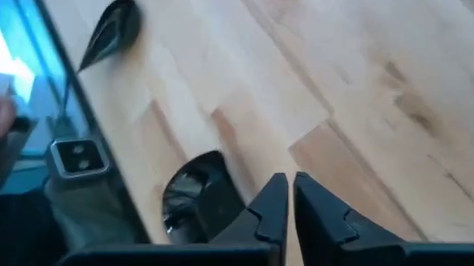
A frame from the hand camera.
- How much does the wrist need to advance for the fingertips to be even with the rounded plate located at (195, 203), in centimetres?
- Approx. 9.3 centimetres
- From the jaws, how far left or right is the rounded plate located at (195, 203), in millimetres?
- Left by 66 millimetres
